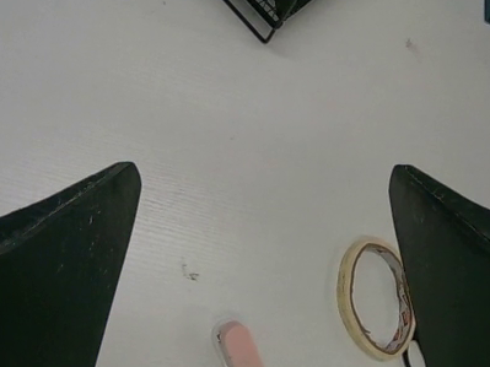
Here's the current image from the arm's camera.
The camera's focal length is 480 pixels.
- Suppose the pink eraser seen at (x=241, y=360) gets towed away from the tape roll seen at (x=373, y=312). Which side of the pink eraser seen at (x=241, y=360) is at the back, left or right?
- right
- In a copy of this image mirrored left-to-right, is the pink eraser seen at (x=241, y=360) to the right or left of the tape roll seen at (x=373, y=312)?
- right
